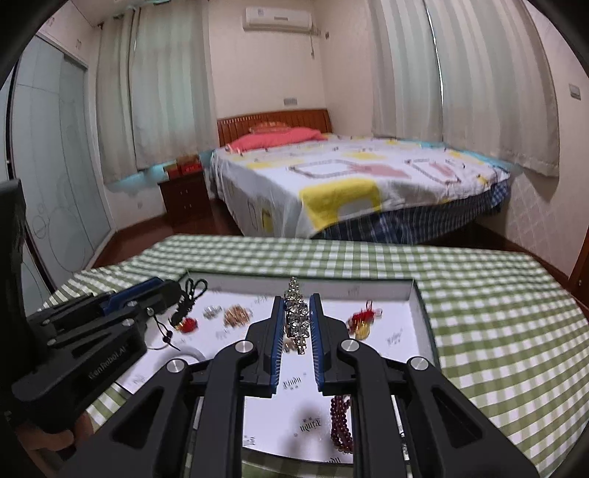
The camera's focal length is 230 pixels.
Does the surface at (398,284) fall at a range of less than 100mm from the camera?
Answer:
No
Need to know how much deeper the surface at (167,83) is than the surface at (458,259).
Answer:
About 1206mm
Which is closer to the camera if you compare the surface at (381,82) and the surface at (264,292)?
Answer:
The surface at (264,292)
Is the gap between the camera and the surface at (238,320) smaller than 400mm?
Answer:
Yes
